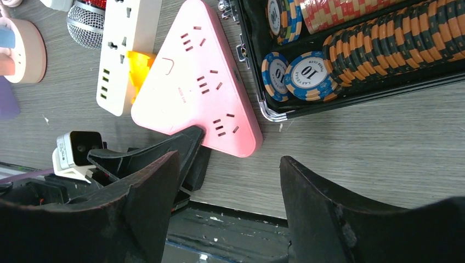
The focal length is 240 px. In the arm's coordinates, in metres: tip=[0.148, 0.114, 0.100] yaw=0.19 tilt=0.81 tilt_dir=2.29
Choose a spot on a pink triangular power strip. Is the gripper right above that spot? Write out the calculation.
Pink triangular power strip: pixel (192, 81)
Where the gripper would land: (276, 132)
Gap right in the picture ~ -0.072 m
Gap up in the picture ~ 0.048 m
Picture right, in the arm's axes = (cos(yaw), sin(yaw)) = (cos(0.19), sin(0.19)) = (0.982, 0.189)
Picture up, in the arm's axes = (-sin(yaw), cos(yaw)) = (-0.189, 0.982)
Move = gap right * picture right + gap up * picture up = -0.072 * (0.982, 0.189) + 0.048 * (-0.189, 0.982) = (-0.080, 0.034) m
Target = tip + move = (0.148, 0.114) + (-0.080, 0.034) = (0.068, 0.148) m
Distance to move = sqrt((-0.080)**2 + 0.034**2) = 0.087 m
Lined up (within 0.02 m)? 0.087 >= 0.02, so no
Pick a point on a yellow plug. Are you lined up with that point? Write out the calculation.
Yellow plug: pixel (140, 68)
Where the gripper would land: (276, 132)
Gap right in the picture ~ -0.145 m
Gap up in the picture ~ 0.062 m
Picture right, in the arm's axes = (cos(yaw), sin(yaw)) = (cos(0.19), sin(0.19)) = (0.982, 0.189)
Picture up, in the arm's axes = (-sin(yaw), cos(yaw)) = (-0.189, 0.982)
Move = gap right * picture right + gap up * picture up = -0.145 * (0.982, 0.189) + 0.062 * (-0.189, 0.982) = (-0.154, 0.033) m
Target = tip + move = (0.148, 0.114) + (-0.154, 0.033) = (-0.006, 0.147) m
Distance to move = sqrt((-0.154)**2 + 0.033**2) = 0.157 m
Lined up (within 0.02 m)? 0.157 >= 0.02, so no
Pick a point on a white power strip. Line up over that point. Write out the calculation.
White power strip: pixel (126, 49)
Where the gripper would land: (276, 132)
Gap right in the picture ~ -0.162 m
Gap up in the picture ~ 0.083 m
Picture right, in the arm's axes = (cos(yaw), sin(yaw)) = (cos(0.19), sin(0.19)) = (0.982, 0.189)
Picture up, in the arm's axes = (-sin(yaw), cos(yaw)) = (-0.189, 0.982)
Move = gap right * picture right + gap up * picture up = -0.162 * (0.982, 0.189) + 0.083 * (-0.189, 0.982) = (-0.175, 0.051) m
Target = tip + move = (0.148, 0.114) + (-0.175, 0.051) = (-0.027, 0.165) m
Distance to move = sqrt((-0.175)**2 + 0.051**2) = 0.182 m
Already lined up (within 0.02 m)? 0.182 >= 0.02, so no
